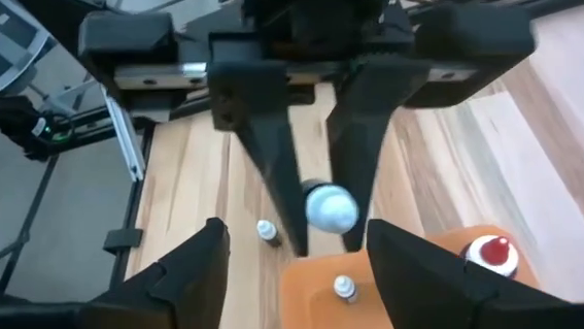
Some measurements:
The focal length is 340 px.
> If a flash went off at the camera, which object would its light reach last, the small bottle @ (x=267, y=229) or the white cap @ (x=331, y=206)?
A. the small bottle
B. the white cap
A
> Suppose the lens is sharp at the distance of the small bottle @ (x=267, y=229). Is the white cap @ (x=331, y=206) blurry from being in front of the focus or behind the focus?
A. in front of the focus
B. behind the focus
A
